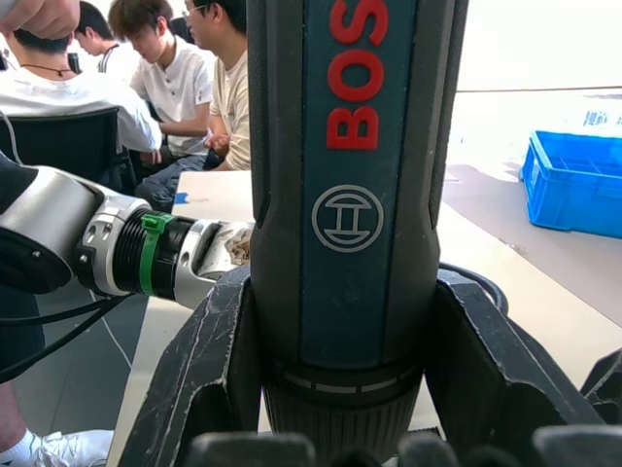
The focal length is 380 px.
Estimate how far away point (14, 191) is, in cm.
22.3
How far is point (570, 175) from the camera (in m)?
0.459
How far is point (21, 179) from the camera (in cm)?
22.8
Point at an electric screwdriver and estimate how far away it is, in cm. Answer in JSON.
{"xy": [350, 195], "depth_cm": 6.0}
